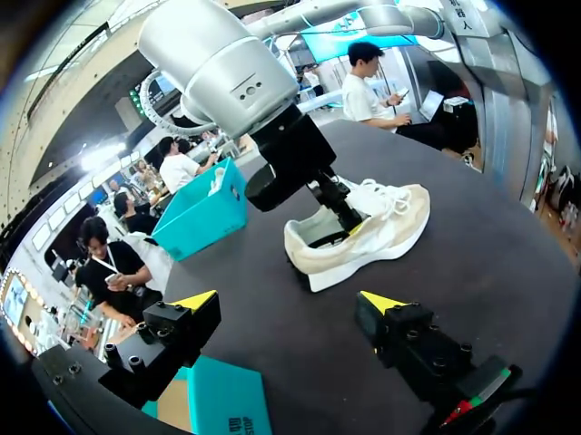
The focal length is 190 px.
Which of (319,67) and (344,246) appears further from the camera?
(319,67)

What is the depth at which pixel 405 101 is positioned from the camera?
4.898ft

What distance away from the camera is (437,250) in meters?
0.255

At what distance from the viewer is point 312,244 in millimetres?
328

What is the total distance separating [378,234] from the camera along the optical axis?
0.881ft

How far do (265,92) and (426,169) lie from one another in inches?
18.56

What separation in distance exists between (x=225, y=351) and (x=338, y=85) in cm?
573.2

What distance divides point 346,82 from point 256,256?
4.213 ft

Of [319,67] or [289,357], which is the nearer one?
[289,357]

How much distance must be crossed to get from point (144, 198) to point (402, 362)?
12.649ft

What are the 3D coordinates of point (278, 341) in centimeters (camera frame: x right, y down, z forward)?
(-1.7, 19.4, 26.9)

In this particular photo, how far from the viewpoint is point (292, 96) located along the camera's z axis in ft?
0.501

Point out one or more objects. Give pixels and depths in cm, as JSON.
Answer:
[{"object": "shoe", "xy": [381, 227], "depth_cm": 26.7}]

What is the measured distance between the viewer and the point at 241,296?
373 millimetres

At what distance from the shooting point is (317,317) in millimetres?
277

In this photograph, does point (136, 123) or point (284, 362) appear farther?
point (136, 123)

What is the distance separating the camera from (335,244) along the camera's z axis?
320 mm

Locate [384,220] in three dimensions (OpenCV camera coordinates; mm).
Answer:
(144, -2, 264)
